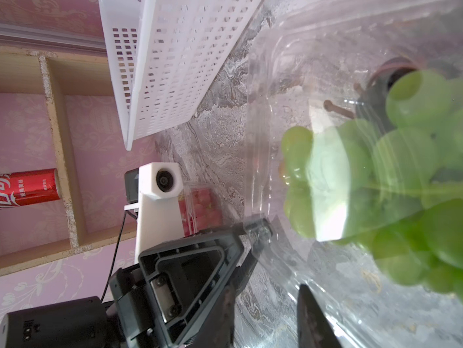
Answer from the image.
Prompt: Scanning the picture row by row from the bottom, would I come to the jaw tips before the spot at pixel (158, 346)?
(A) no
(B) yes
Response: A

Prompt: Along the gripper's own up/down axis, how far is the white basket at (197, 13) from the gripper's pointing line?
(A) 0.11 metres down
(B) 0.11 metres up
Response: B

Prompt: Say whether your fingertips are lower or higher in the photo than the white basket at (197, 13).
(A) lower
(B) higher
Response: A

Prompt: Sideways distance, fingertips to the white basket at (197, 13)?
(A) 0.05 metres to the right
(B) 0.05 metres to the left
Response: B

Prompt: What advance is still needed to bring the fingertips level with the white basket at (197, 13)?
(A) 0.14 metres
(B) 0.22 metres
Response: A

